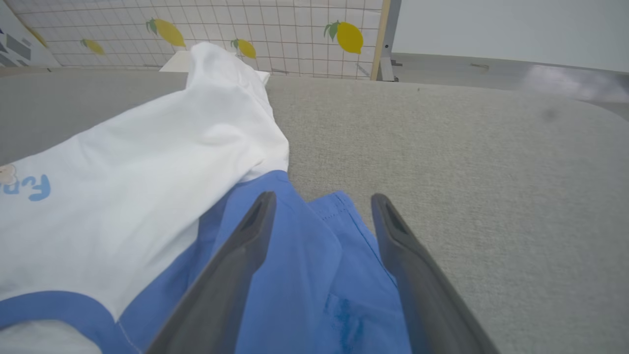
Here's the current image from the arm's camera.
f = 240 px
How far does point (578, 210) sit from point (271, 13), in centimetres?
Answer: Approx. 78.8 centimetres
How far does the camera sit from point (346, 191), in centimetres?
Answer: Approx. 20.8 centimetres
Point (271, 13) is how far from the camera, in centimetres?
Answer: Approx. 69.4 centimetres
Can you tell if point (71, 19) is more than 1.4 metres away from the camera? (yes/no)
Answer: No
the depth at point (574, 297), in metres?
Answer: Approx. 0.161 metres
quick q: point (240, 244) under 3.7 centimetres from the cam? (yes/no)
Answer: No
